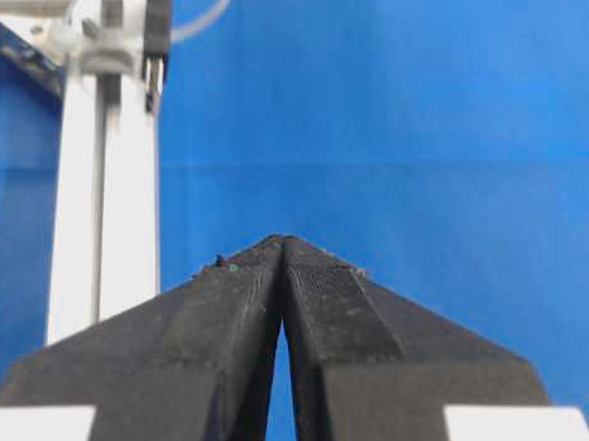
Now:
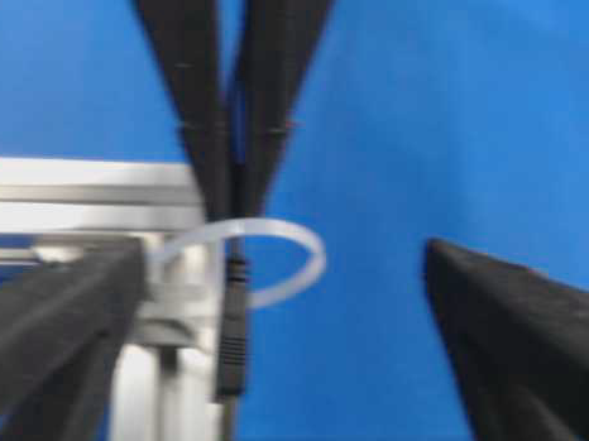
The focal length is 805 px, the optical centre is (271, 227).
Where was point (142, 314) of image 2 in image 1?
[85, 48]
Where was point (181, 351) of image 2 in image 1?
[119, 81]
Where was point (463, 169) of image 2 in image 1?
out of view
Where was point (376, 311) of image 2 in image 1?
[292, 80]
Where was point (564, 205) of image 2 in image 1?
[459, 6]
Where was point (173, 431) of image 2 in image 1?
[114, 140]
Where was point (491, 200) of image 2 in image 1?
[395, 2]
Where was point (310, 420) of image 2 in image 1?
[235, 154]
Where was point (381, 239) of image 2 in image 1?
[298, 30]
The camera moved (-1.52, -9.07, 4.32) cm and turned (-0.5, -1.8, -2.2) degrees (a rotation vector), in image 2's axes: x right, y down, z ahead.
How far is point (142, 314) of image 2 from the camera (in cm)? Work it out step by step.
Same point in image 1: (85, 48)
Lens distortion: small
Corrected for the turn = (85, 48) rotated by (0.5, 1.8, 2.2) degrees = (118, 35)
Shift in y = 35 - 314 = -279 px
Pixels from centre = 35 - 227 = -192 px
Depth = (focal length × move down - pixels from centre × move ahead) / shift = (805 × (-9.07) - (-192) × 4.32) / (-279) = (-7301.35 - (-829.44)) / (-279) = -6471.91 / (-279) = 23.2 cm
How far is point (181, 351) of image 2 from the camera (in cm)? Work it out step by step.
Same point in image 1: (119, 81)
Lens distortion: small
Corrected for the turn = (119, 81) rotated by (0.5, 1.8, 2.2) degrees = (151, 69)
Shift in y = 69 - 351 = -282 px
Pixels from centre = 69 - 227 = -158 px
Depth = (focal length × move down - pixels from centre × move ahead) / shift = (805 × (-9.07) - (-158) × 4.32) / (-282) = (-7301.35 - (-682.56)) / (-282) = -6618.79 / (-282) = 23.5 cm
